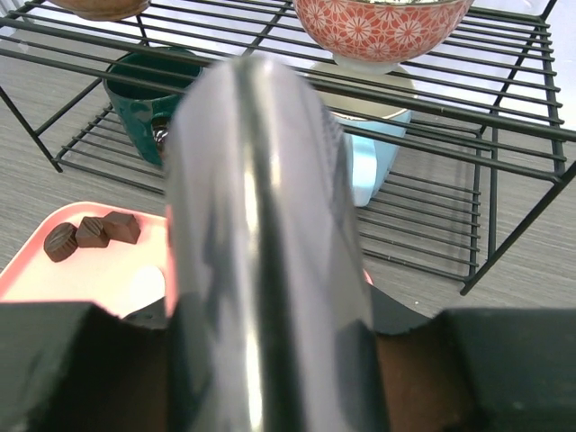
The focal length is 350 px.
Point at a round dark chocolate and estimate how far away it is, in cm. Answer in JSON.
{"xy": [60, 245], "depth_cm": 30.5}
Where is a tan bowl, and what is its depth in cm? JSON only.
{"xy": [121, 13], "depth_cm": 27.1}
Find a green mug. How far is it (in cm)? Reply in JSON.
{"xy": [145, 110], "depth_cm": 29.6}
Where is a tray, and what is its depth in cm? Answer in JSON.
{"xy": [99, 276], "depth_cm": 30.1}
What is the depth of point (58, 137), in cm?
41.3
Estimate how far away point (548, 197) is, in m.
0.193
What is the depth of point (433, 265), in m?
0.307
